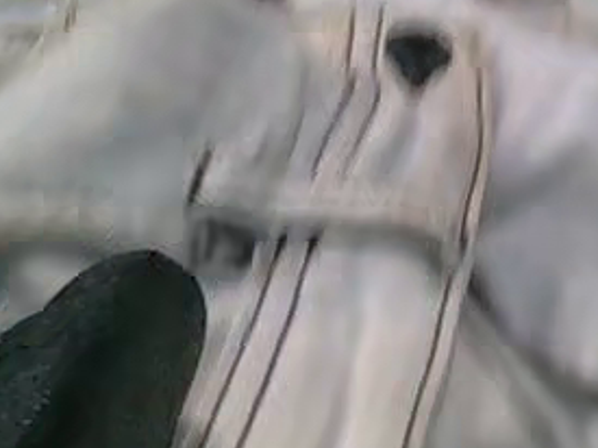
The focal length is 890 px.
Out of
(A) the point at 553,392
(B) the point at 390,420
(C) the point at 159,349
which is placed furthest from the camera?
(A) the point at 553,392

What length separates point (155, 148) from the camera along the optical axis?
0.17 m

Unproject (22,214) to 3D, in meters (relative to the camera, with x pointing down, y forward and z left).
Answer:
(-0.002, 0.157, 0.047)

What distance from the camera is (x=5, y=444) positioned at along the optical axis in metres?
0.07

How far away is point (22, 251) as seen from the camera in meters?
0.16

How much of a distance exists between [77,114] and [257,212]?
0.122 feet

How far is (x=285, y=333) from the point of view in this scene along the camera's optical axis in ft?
0.49

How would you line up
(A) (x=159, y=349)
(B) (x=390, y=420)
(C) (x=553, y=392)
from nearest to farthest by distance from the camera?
(A) (x=159, y=349), (B) (x=390, y=420), (C) (x=553, y=392)

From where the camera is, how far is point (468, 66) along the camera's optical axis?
22.3cm

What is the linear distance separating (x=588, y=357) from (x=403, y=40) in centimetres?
9.4

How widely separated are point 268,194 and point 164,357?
0.273 feet

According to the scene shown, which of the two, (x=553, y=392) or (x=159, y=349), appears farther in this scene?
(x=553, y=392)

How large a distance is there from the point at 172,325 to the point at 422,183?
9.2cm

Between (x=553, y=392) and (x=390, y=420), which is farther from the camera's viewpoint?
(x=553, y=392)

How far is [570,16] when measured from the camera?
243 millimetres

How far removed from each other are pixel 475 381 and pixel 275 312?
0.04 m

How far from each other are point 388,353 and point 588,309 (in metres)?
0.05

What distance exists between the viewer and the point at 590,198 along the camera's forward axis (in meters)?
0.19

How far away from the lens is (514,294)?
193 millimetres

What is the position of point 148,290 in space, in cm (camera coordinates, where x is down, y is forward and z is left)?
(0.7, 9.4, 1.5)

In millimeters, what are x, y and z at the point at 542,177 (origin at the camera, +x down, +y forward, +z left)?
(-11, 198, -55)

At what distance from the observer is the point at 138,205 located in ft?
0.54
